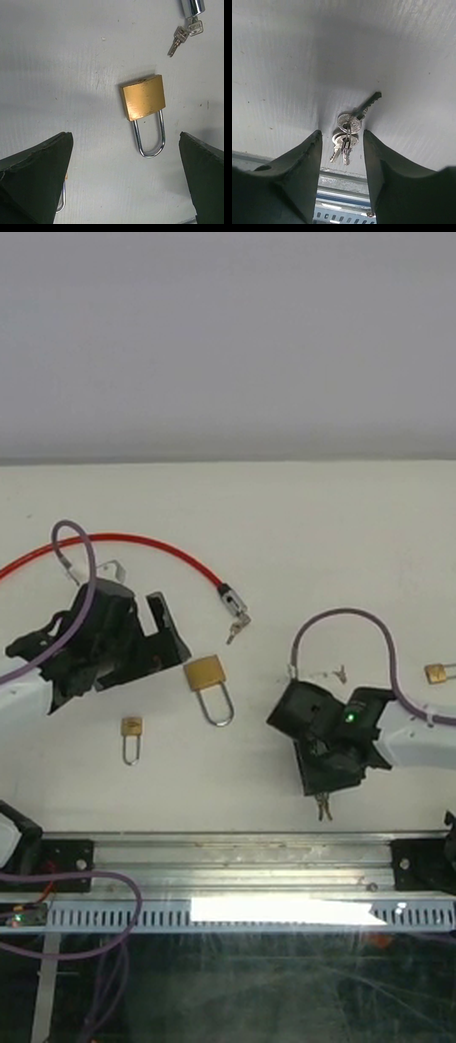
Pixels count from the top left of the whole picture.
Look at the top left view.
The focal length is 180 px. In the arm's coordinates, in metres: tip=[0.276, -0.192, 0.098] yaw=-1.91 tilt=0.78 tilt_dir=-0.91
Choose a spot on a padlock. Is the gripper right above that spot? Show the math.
Padlock: at (143, 97)
Spot straight below the gripper: (94, 114)
Gap right in the picture ≈ 0.058 m
Gap up in the picture ≈ 0.018 m
Picture right, in the arm's axes = (cos(yaw), sin(yaw)) = (cos(-1.91), sin(-1.91)) = (-0.333, -0.943)
Picture up, in the arm's axes = (-sin(yaw), cos(yaw)) = (0.943, -0.333)
Move = gap right * picture right + gap up * picture up = 0.058 * (-0.333, -0.943) + 0.018 * (0.943, -0.333) = (-0.002, -0.061) m
Goal = tip + move = (0.276, -0.192) + (-0.002, -0.061) = (0.274, -0.253) m
Length of the move = sqrt((-0.002)^2 + (-0.061)^2) = 0.061 m
Lined up (within 0.02 m)? 0.061 >= 0.02, so no
